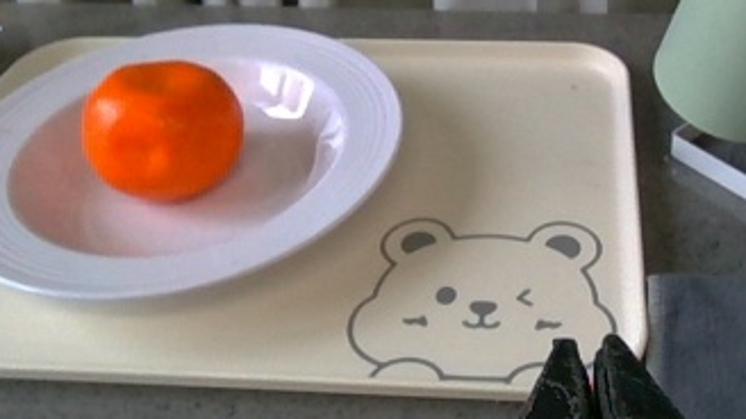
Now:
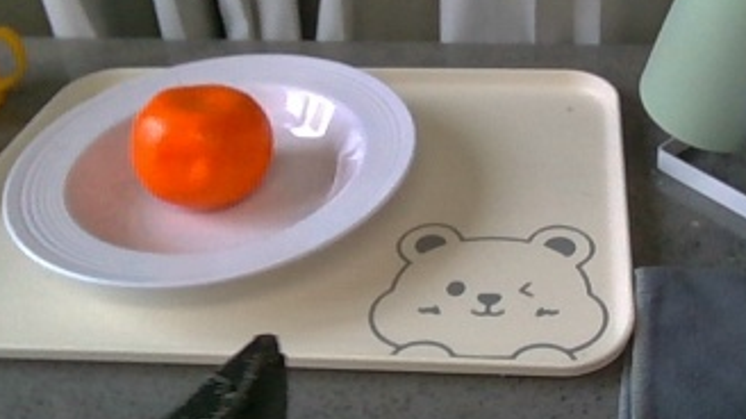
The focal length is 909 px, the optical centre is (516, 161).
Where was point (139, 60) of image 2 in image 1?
[105, 27]
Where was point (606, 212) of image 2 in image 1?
[614, 207]
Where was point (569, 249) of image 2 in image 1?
[573, 249]
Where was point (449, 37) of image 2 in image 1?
[443, 3]
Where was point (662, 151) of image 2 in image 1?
[677, 136]
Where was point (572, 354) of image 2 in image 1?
hidden
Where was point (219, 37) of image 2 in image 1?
[193, 2]
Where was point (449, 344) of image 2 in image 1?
[437, 363]
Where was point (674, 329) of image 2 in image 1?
[692, 348]
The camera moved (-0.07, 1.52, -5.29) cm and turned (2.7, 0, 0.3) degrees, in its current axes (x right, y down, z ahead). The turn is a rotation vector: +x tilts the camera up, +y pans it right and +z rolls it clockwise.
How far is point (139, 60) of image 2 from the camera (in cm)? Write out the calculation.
In image 1: (105, 27)
Lens distortion: small
Corrected for the turn = (105, 27) rotated by (-2.7, 0, -0.3) degrees = (107, 73)
Parallax in x = 107 - 139 = -32 px
Pixels from centre = 107 - 516 = -409 px
Depth = (focal length * move right - pixels from centre * move ahead) / parallax = (909 * (-0.07) - (-409) * (-5.29)) / (-32) = (-63.63 - 2163.61) / (-32) = -2227.24 / (-32) = 69.6 cm
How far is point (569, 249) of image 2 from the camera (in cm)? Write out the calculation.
In image 1: (573, 249)
Lens distortion: small
Corrected for the turn = (573, 249) rotated by (-2.7, 0, -0.3) degrees = (574, 292)
Parallax in y = 292 - 249 = 43 px
Pixels from centre = 292 - 161 = 131 px
Depth = (focal length * move down - pixels from centre * move ahead) / parallax = (909 * 1.52 - 131 * (-5.29)) / 43 = (1381.68 - (-692.99)) / 43 = 2074.67 / 43 = 48.2 cm
